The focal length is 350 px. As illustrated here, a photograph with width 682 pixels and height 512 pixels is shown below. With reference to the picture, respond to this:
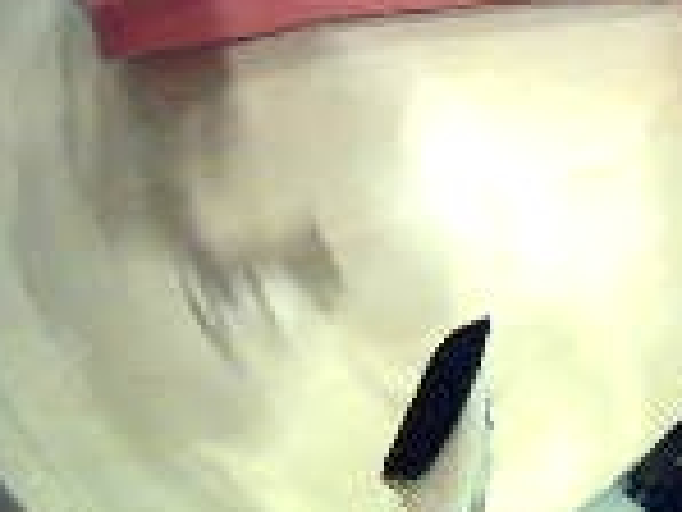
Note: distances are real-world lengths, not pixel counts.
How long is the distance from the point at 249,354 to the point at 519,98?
0.492ft

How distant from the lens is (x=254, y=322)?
0.139 m

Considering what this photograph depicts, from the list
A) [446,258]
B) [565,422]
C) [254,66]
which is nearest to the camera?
[254,66]

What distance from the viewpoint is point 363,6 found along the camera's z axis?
0.100m

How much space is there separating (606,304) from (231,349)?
0.178m

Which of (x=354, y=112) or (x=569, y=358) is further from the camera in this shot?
(x=569, y=358)

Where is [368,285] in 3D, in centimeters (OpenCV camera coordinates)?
(1.0, 1.1, 13.7)

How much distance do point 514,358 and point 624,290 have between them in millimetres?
75

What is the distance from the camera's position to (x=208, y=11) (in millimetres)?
93

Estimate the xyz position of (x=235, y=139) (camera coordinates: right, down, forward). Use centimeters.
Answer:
(-3.8, -3.8, 12.2)

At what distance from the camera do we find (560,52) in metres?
0.114

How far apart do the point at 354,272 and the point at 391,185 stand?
0.035m

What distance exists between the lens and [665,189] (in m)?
0.132

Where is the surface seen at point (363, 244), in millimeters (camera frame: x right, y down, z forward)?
(8, -4, 133)

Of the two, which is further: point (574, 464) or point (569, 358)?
point (574, 464)

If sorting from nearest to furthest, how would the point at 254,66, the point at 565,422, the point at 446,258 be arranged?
the point at 254,66 < the point at 446,258 < the point at 565,422

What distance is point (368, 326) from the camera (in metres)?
0.141

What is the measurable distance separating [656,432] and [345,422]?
0.783ft

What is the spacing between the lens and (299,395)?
0.484 feet

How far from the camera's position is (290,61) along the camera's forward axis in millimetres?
115

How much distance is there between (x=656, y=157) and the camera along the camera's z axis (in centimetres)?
12.7

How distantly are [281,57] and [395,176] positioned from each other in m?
0.060

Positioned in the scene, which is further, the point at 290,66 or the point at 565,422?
the point at 565,422
